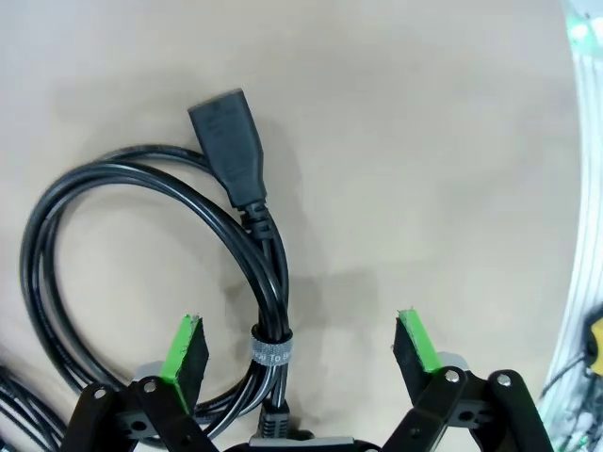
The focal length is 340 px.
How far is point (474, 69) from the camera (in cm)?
14.7
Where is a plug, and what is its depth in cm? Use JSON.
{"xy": [222, 121], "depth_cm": 12.3}
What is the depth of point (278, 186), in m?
0.153
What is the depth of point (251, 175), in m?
0.129
